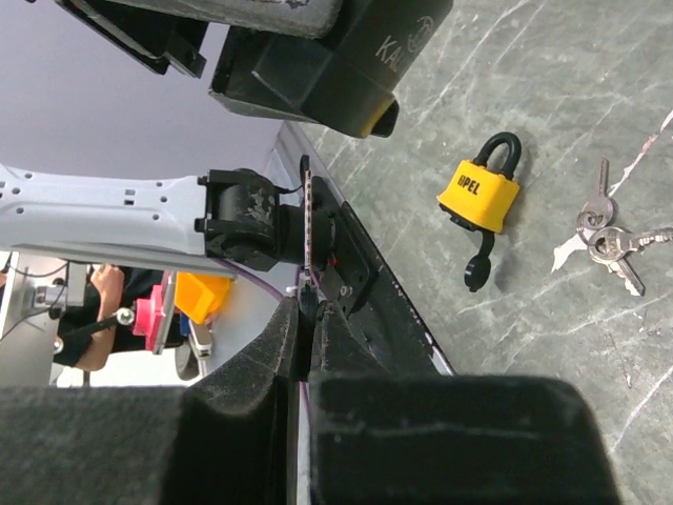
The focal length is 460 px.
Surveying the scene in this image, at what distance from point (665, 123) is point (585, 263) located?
80mm

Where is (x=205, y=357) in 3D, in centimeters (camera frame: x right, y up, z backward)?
(-26.6, -21.2, -92.2)

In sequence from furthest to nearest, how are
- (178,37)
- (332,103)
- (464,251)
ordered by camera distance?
(464,251)
(178,37)
(332,103)

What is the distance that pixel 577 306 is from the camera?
0.833 feet

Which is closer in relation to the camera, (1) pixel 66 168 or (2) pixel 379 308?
(2) pixel 379 308

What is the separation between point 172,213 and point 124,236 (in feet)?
0.17

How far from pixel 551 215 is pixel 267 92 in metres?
0.19

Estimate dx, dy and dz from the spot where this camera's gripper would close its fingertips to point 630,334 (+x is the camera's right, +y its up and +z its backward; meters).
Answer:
(0.154, -0.023, -0.078)

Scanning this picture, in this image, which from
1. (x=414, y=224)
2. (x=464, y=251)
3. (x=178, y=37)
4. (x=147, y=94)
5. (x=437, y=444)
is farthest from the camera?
(x=147, y=94)

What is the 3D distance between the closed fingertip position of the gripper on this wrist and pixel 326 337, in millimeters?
45

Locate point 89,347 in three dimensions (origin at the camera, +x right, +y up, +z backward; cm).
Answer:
(-73.9, -28.5, -135.3)

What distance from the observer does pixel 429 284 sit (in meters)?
0.37

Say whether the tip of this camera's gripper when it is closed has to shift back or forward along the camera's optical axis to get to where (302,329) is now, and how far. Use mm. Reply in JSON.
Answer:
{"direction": "back", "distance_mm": 37}

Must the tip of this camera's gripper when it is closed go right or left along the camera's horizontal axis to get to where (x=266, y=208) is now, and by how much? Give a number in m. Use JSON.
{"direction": "left", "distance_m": 0.061}

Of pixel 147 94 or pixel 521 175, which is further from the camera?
pixel 147 94

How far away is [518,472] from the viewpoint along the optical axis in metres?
0.03

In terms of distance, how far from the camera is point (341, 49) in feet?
0.35

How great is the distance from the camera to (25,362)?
0.84 metres

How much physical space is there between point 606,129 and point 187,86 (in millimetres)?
564

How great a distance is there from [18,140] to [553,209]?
0.67 metres

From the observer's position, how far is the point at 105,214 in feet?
1.31

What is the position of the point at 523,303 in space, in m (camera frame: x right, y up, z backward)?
(0.117, -0.032, -0.286)

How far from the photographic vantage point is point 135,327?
4.553 feet

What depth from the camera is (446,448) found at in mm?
30

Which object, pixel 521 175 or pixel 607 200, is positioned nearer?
pixel 607 200

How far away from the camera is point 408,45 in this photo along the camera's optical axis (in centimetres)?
12.0

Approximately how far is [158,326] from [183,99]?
91.6 cm
